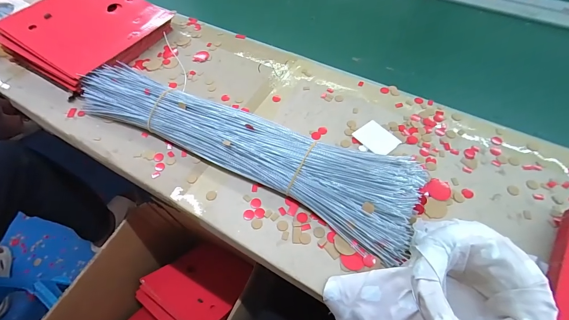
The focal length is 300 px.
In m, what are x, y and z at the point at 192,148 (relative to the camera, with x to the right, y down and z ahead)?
(-0.133, -0.016, 0.430)

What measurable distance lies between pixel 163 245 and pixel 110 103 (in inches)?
17.94

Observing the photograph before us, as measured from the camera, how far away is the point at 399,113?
46.6cm

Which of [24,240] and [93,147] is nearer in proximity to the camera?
[93,147]

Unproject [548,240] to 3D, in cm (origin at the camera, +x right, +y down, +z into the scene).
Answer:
(31.4, 9.5, 35.5)

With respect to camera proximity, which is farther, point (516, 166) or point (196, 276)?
point (196, 276)

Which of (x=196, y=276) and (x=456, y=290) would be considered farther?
(x=196, y=276)

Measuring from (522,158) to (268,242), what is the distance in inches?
14.28

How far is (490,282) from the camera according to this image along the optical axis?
0.956 feet

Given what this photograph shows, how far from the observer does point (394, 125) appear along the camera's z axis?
452 millimetres

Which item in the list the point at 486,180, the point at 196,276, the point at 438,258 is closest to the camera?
the point at 438,258

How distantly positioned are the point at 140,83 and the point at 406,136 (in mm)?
420

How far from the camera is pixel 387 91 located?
1.615ft

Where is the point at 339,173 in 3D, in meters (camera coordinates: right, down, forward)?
(0.068, 0.017, 0.370)

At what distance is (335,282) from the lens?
0.326 meters

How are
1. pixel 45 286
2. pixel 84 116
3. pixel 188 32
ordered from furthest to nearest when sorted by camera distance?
pixel 45 286, pixel 188 32, pixel 84 116

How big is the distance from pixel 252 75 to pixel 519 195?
434 millimetres

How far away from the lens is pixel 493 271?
28.4cm

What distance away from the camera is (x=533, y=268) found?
0.277 m

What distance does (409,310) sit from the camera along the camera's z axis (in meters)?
0.287

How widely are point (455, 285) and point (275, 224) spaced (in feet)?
0.697

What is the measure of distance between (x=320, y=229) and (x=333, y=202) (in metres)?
0.037

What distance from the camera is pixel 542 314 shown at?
0.841 feet
